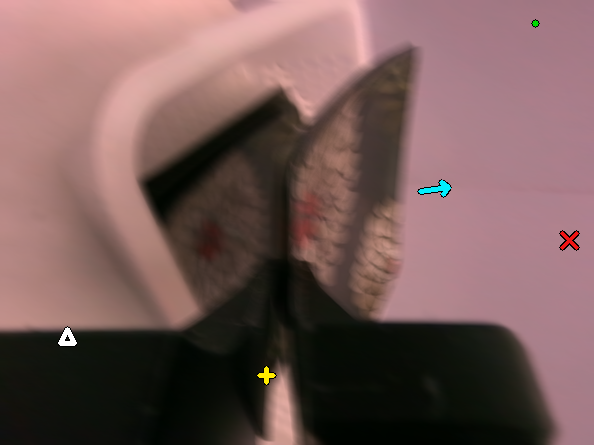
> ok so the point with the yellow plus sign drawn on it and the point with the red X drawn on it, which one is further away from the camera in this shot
the point with the red X drawn on it
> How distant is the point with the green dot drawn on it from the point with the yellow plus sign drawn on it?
38.5 cm
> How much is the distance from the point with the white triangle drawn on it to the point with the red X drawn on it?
63.9 cm
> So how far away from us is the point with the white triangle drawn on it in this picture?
3.4 cm
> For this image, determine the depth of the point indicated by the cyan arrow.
61.9 cm
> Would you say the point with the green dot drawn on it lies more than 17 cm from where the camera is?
yes
